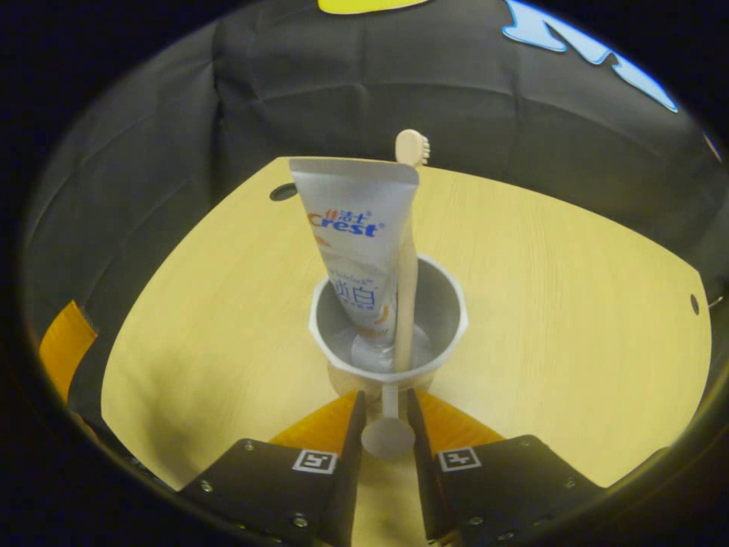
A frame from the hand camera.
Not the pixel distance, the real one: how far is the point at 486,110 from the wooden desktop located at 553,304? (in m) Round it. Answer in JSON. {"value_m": 0.37}
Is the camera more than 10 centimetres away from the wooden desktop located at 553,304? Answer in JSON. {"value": true}
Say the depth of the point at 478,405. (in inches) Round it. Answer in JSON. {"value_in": 7}
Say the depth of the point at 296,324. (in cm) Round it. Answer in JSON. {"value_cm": 25}
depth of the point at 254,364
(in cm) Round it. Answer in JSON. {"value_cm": 23}
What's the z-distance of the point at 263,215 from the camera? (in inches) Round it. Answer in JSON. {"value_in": 15}
